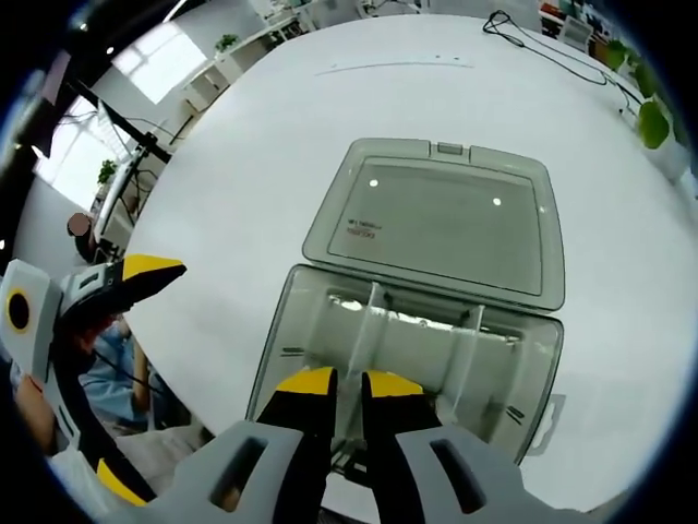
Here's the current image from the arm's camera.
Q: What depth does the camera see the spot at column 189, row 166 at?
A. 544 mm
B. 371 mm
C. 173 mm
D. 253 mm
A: B
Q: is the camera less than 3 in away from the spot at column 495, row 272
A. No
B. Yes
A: A
